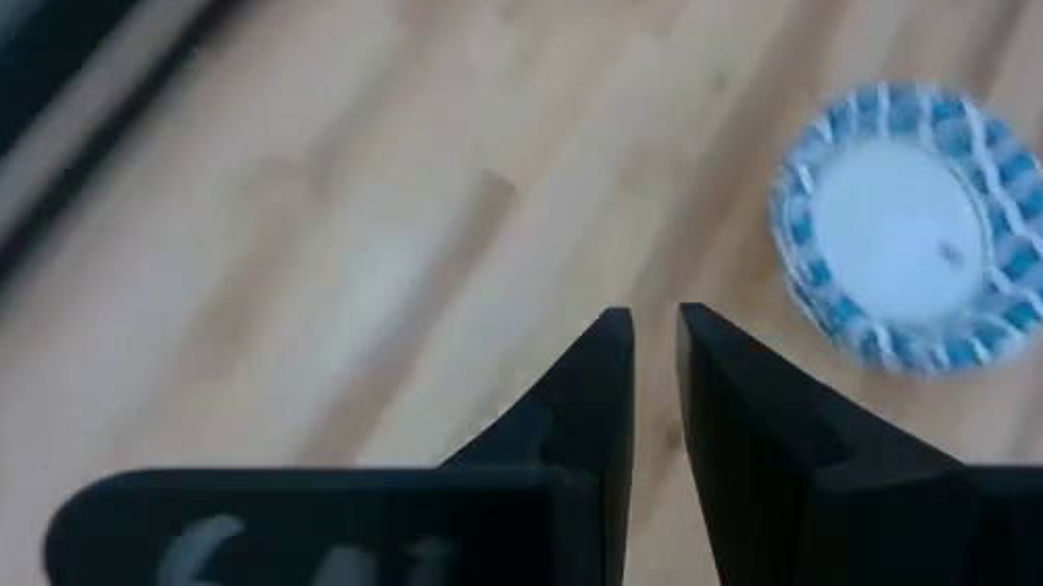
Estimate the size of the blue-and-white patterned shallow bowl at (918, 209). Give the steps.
Actual span ~ 18.9 cm
Edges: (811, 125), (1028, 341)
Apparent span = sqrt((1028 - 811)**2 + (341 - 125)**2) = 306 px
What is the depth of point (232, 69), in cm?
43.4
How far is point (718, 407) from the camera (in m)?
0.080
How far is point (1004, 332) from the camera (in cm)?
41.5
